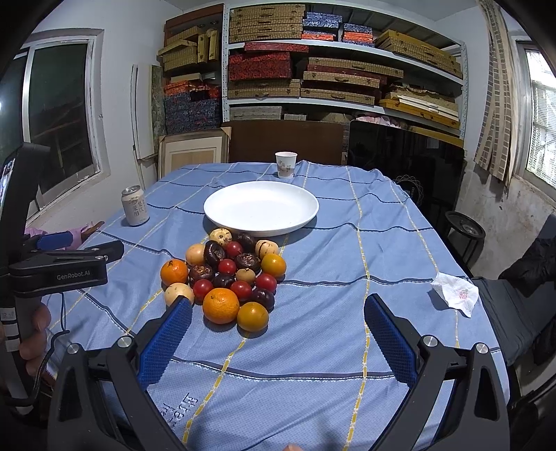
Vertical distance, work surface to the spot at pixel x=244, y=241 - 2.5 cm.
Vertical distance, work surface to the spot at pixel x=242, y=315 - 2.1 cm.
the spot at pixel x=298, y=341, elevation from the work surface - 0.0 cm.
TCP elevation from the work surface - 12.8 cm.
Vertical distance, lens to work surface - 23.0 cm.
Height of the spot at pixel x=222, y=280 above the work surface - 1.7 cm.
